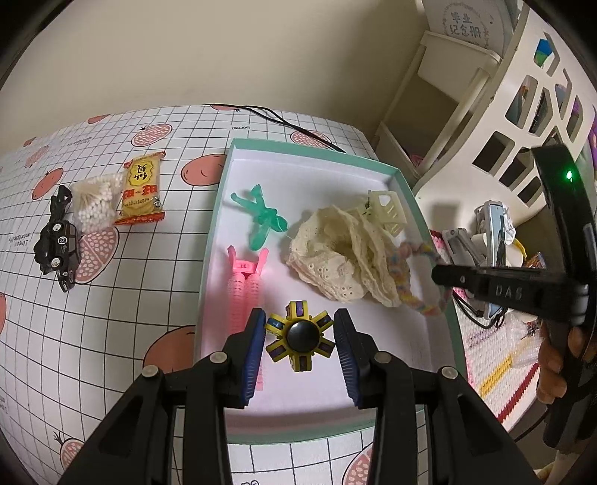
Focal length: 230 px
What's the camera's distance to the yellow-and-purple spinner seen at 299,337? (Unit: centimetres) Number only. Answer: 11.1
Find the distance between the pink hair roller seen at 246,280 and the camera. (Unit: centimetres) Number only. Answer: 16.4
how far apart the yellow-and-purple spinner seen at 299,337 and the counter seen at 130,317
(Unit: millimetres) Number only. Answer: 140
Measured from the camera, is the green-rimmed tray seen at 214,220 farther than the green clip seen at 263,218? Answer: nope
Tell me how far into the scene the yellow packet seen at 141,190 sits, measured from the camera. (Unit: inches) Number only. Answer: 7.2
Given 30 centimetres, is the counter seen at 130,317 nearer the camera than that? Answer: yep
